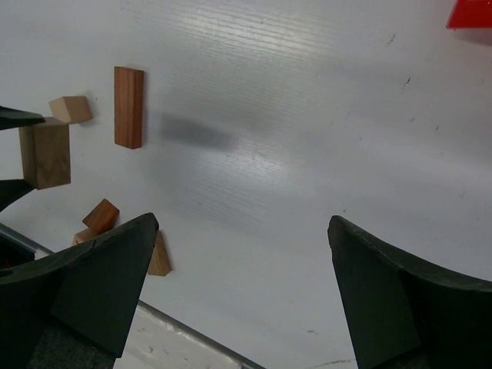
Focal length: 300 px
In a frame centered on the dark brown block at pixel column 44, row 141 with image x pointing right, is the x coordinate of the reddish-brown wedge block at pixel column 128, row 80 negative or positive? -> positive
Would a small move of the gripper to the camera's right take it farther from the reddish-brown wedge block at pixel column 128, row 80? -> yes
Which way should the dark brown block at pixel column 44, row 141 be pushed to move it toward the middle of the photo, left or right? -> right
